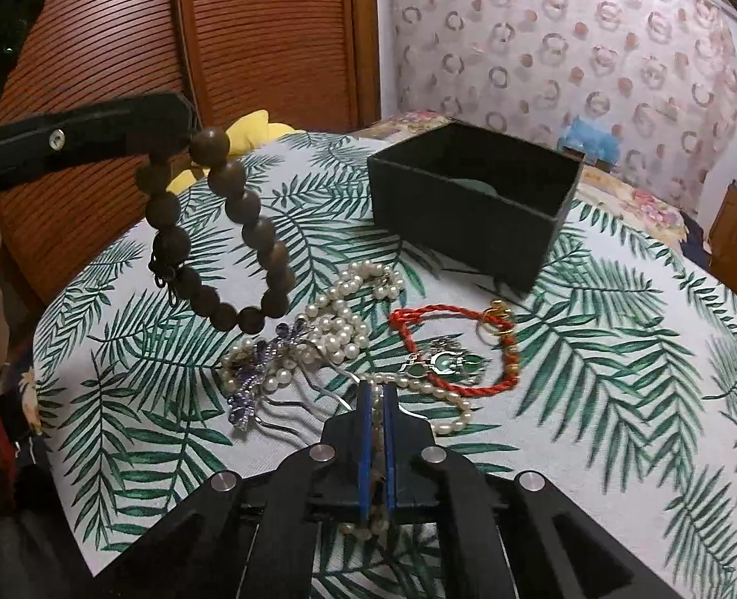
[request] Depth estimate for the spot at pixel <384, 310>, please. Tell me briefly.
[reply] 7.1 in from the camera.
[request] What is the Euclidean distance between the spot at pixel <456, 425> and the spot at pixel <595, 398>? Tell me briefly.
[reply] Straight line: 3.1 in.
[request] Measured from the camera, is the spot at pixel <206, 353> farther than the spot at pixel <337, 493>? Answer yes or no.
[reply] Yes
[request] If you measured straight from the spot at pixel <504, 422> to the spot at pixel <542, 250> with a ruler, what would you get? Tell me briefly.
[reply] Best guess: 3.7 in.
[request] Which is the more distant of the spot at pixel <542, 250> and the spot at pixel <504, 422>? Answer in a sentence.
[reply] It would be the spot at pixel <542, 250>.
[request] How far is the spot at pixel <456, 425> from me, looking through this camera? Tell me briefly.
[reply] Looks like 5.1 in.
